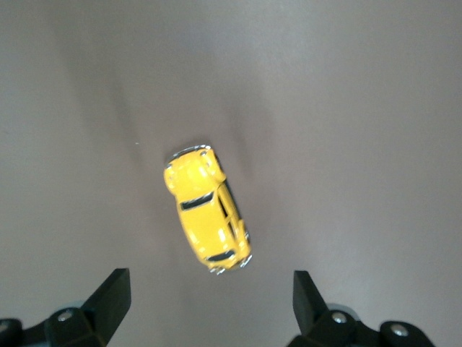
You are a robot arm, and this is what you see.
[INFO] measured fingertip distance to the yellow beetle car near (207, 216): 62 mm
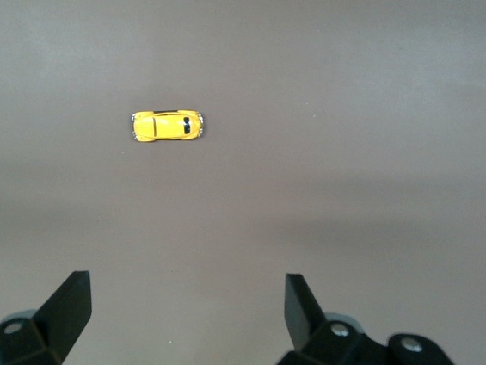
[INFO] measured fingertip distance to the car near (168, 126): 367 mm
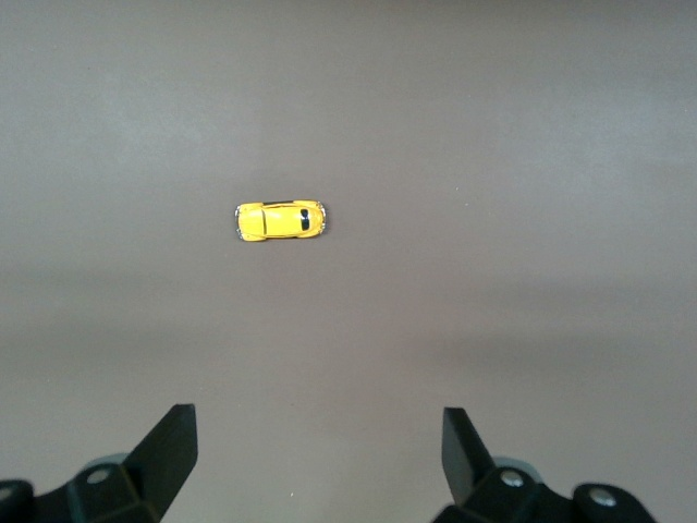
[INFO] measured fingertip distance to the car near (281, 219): 370 mm
